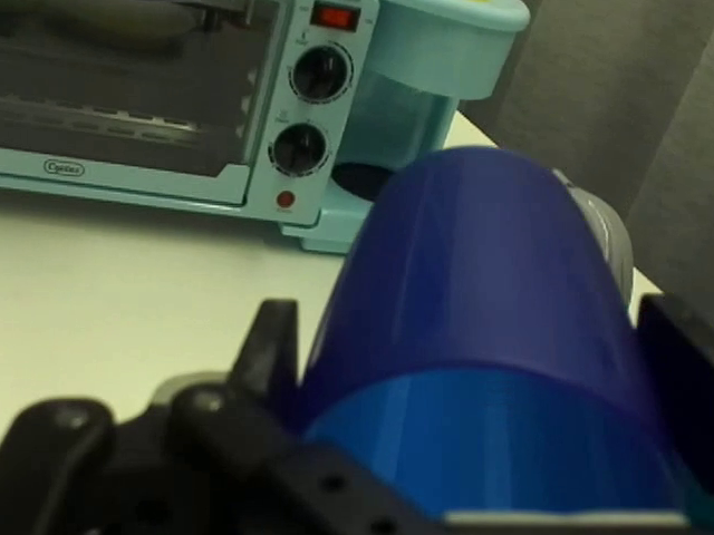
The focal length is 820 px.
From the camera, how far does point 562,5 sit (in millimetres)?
1116

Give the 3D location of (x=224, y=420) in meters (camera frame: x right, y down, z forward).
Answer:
(-0.019, 0.021, 0.114)

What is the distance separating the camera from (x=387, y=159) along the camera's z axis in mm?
631

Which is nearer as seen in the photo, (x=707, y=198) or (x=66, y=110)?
(x=66, y=110)

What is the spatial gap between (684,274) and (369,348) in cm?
97.3

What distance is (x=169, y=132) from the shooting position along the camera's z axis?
0.532 m

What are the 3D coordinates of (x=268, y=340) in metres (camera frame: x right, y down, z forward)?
(-0.015, 0.012, 0.140)

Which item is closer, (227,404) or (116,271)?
(227,404)

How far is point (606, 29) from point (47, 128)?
0.799 m

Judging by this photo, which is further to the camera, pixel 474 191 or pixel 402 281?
pixel 474 191

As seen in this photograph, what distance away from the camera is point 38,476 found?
0.099 metres

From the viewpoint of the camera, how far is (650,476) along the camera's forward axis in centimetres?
12.8

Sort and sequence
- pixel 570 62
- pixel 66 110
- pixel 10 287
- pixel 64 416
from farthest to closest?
pixel 570 62
pixel 66 110
pixel 10 287
pixel 64 416

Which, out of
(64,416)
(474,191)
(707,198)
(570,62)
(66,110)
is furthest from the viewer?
(570,62)

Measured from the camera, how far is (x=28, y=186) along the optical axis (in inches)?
20.38

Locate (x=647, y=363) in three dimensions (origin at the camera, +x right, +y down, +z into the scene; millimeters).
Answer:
(52, 17, 152)

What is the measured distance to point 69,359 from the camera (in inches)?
16.68

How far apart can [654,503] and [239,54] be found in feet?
1.465

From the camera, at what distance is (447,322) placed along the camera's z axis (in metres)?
0.139

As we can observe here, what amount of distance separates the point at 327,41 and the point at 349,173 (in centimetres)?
12.4

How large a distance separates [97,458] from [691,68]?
1034mm

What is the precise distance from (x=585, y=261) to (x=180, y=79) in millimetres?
416

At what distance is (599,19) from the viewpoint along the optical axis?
1.079 m
